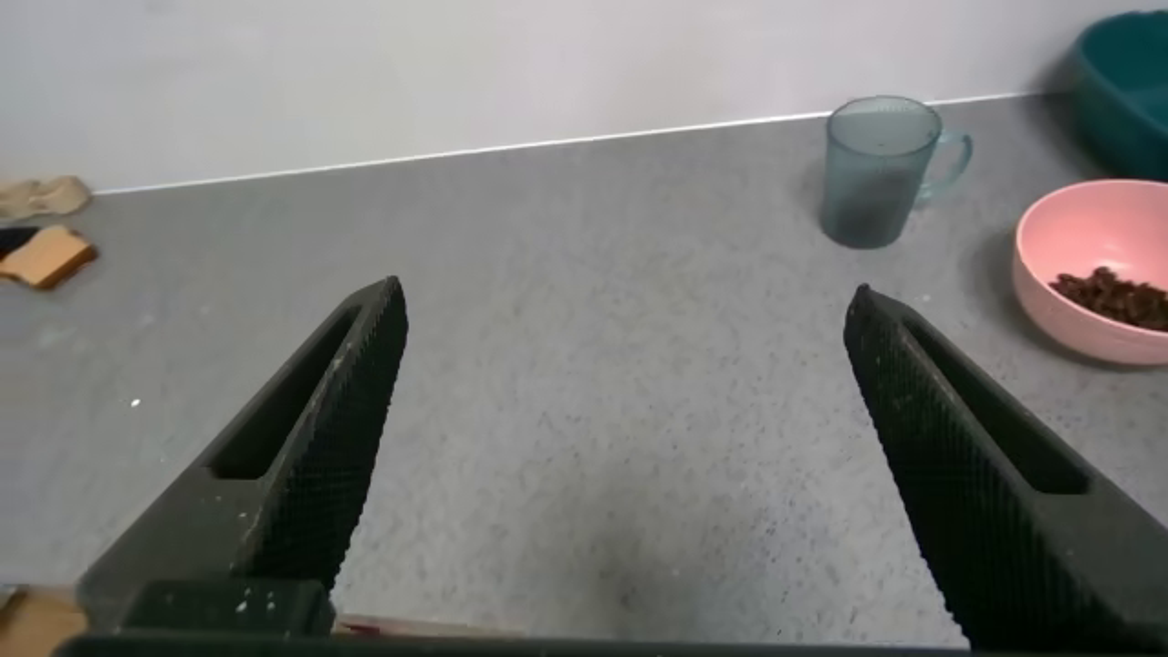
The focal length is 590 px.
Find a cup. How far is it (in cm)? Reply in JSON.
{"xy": [884, 166], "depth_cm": 45.9}
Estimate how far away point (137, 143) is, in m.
0.83
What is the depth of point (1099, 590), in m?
0.06
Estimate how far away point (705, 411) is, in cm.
46.8
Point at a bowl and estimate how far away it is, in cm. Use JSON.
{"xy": [1090, 256], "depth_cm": 45.8}
